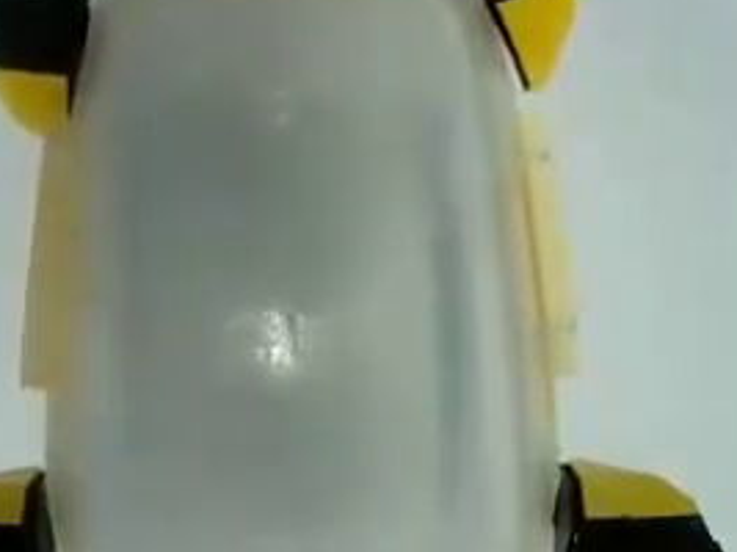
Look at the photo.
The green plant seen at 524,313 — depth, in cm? I'd need a view that shows the green plant, and this one doesn't.
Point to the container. 285,291
